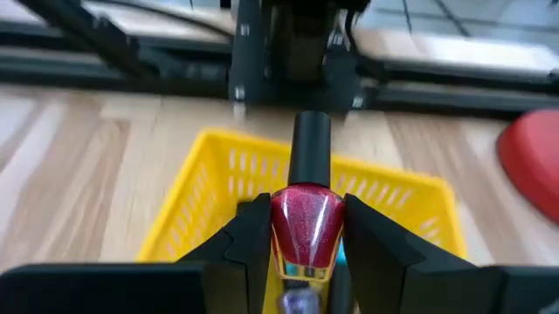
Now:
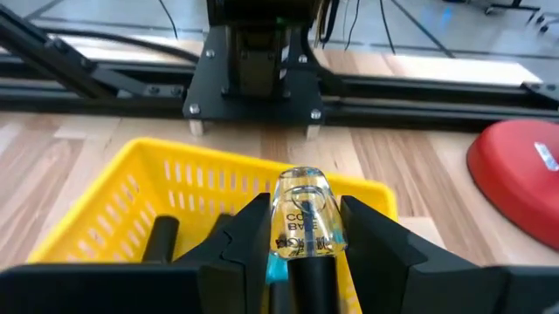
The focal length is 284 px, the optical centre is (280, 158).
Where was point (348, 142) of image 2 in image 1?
[385, 128]
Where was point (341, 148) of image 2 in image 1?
[379, 135]
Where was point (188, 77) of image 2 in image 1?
[225, 56]
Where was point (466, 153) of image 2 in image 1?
[496, 141]
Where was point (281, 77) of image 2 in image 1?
[324, 62]
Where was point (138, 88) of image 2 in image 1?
[180, 68]
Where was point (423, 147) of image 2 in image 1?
[455, 135]
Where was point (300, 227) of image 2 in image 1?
moved
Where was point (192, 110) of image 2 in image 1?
[238, 95]
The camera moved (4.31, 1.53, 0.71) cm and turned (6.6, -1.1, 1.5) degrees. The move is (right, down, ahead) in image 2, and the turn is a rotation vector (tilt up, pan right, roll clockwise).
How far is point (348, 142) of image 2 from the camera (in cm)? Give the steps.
In image 1: (385, 128)
Lens distortion: small
Without the rotation = (385, 128) rotated by (-6.6, 1.1, -1.5) degrees = (390, 158)
Disparity in x = 390 - 348 = 42 px
Pixels from centre = 390 - 280 = 110 px
Depth = (focal length * move right - pixels from centre * move ahead) / disparity = (284 * 4.31 - 110 * 0.71) / 42 = (1224.04 - 78.1) / 42 = 1145.94 / 42 = 27.3 cm
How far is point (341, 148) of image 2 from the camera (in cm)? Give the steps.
In image 1: (379, 135)
Lens distortion: small
Without the rotation = (379, 135) rotated by (-6.6, 1.1, -1.5) degrees = (385, 165)
Disparity in x = 385 - 341 = 44 px
Pixels from centre = 385 - 280 = 105 px
Depth = (focal length * move right - pixels from centre * move ahead) / disparity = (284 * 4.31 - 105 * 0.71) / 44 = (1224.04 - 74.55) / 44 = 1149.49 / 44 = 26.1 cm
